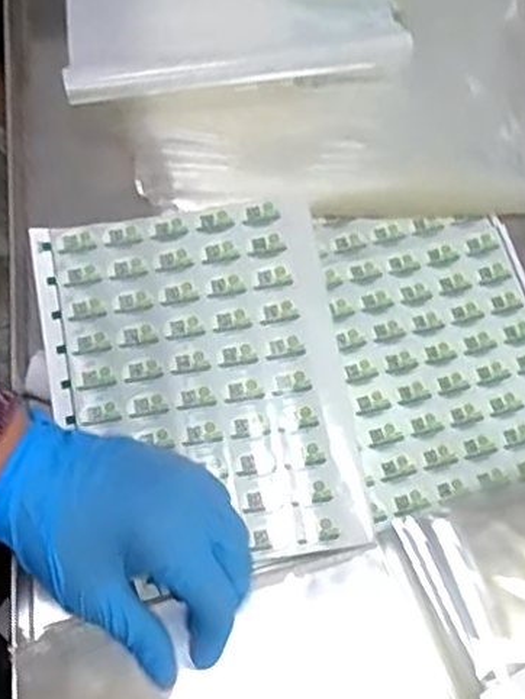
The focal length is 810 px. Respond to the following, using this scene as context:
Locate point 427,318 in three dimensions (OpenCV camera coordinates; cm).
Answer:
(10.2, -1.7, 52.3)

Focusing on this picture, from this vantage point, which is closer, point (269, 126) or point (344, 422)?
point (344, 422)

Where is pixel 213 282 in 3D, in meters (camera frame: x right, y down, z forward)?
(-0.029, -0.037, 0.481)

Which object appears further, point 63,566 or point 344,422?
point 344,422

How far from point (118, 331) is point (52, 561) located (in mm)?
178

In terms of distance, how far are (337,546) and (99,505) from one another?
0.159 metres

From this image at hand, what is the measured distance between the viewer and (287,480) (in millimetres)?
439

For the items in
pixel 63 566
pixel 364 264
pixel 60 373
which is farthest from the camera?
pixel 364 264

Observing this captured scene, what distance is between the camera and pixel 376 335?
0.508m

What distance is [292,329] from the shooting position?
47.2 cm

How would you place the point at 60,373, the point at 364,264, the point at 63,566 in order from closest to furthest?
1. the point at 63,566
2. the point at 60,373
3. the point at 364,264

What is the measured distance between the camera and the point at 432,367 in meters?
0.507

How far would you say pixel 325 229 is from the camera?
0.540 m

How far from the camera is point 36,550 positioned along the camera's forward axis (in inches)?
12.44

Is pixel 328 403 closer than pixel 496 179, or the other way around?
pixel 328 403

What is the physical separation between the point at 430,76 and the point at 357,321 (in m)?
0.186

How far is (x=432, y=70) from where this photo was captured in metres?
0.587

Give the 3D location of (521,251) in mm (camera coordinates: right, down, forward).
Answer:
(168, -60, 559)

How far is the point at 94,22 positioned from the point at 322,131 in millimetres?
173

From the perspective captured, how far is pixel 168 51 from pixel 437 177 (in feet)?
0.621

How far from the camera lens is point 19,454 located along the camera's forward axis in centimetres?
32.3

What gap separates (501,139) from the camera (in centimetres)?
58.2

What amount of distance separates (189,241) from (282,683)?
0.258 metres
